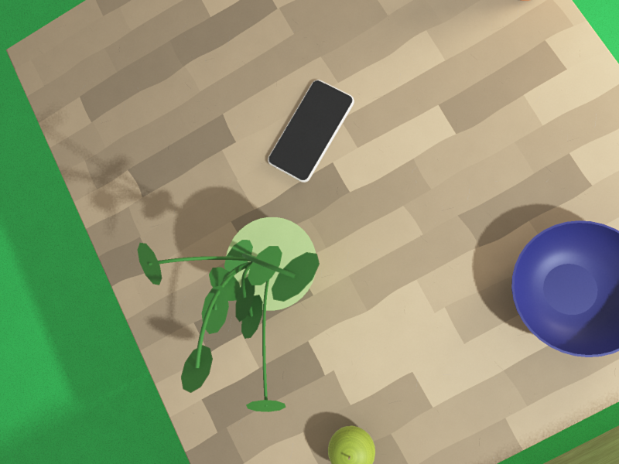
> closest to cam between the surface at 149,253 and the bowl seen at 571,288?
the surface at 149,253
> Could you estimate how far the phone seen at 310,131 is from the camera?
33.7 in
> From this vantage point, how far off is the surface at 280,314?
32.7 in
> Need the camera-distance difference: the surface at 32,209 minus the surface at 448,264.
41.7 in
> please estimate depth for the surface at 238,147
34.7 in
> Camera-to-surface at 230,232 range?
33.9 in
> Find the distance between the surface at 599,284 and the camera.
29.8 in
